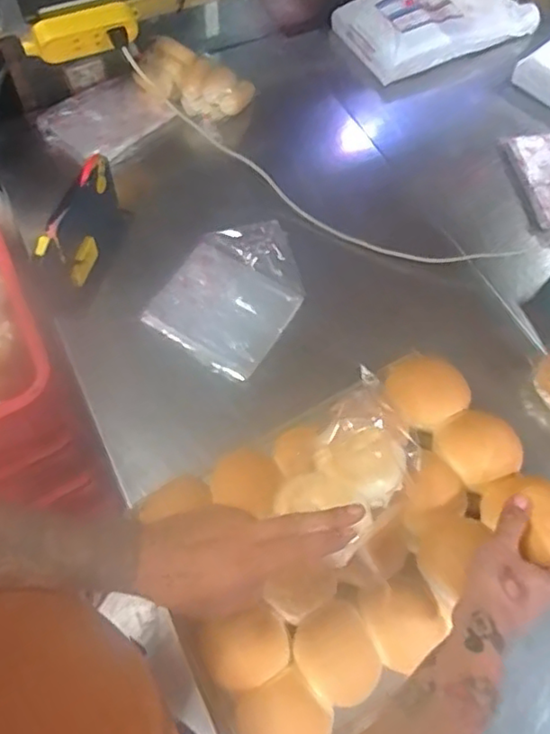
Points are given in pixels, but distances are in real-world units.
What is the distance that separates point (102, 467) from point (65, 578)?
2.334 ft

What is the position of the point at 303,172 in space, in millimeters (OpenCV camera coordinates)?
(56, -393, 1222)

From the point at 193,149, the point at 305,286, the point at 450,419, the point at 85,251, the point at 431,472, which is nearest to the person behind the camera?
the point at 431,472

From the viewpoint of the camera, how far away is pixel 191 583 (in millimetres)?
482

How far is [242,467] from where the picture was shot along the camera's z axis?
0.68m

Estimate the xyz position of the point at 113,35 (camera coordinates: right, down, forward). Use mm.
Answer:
(-241, -494, 873)

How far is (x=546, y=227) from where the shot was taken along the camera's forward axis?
991 mm

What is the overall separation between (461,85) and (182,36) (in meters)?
0.54

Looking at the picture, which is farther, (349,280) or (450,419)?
(349,280)

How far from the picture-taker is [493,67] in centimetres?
119.4

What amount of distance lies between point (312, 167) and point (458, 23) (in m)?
0.36

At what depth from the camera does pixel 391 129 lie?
1157mm

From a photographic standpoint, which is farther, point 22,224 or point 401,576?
point 22,224

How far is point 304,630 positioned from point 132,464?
0.32m

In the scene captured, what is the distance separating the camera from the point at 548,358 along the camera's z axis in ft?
2.78

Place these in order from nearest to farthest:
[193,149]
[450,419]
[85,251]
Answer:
[450,419] → [85,251] → [193,149]

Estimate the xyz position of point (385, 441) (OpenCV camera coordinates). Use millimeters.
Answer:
(108, 72, 630)

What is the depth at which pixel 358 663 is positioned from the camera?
66.8cm

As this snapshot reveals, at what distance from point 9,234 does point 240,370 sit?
49.7cm

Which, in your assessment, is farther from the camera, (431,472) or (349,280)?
(349,280)

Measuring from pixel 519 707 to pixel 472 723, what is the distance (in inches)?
12.24

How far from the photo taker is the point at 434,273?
3.135ft

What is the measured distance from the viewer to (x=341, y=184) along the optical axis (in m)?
1.21
